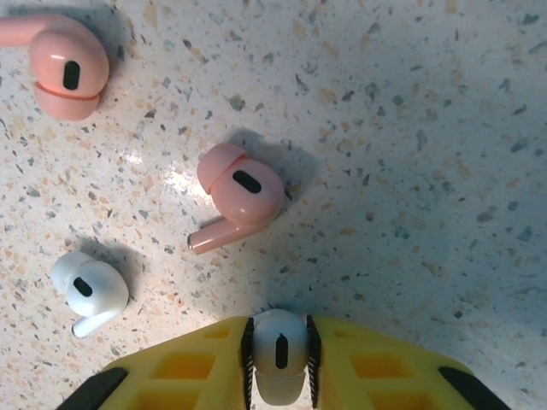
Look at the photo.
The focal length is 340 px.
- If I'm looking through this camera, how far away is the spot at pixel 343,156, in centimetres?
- approximately 7.7 centimetres
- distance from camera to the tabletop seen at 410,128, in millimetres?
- approximately 72 millimetres
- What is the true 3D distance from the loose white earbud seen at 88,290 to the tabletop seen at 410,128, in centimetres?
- approximately 9.1 centimetres
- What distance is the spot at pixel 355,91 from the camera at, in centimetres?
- approximately 7.2 centimetres
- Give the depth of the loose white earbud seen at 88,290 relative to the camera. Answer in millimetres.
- approximately 90 millimetres
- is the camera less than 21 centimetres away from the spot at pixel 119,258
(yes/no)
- yes
